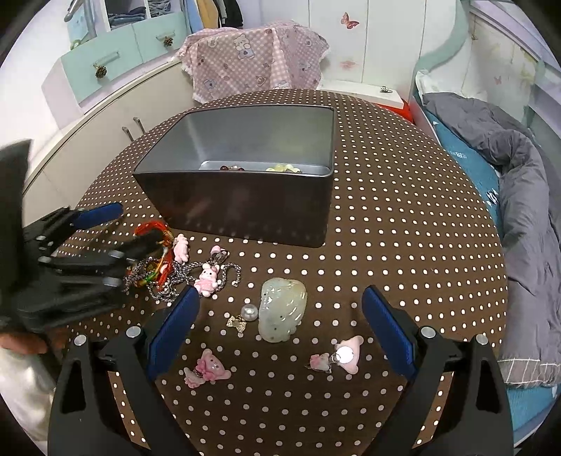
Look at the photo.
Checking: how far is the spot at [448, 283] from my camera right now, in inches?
5.1

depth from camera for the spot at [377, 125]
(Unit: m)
0.261

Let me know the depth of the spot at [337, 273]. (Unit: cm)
14.7

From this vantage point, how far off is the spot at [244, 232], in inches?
6.4

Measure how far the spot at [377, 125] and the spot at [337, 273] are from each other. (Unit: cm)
23.4

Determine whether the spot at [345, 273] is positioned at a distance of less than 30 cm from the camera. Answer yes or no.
yes

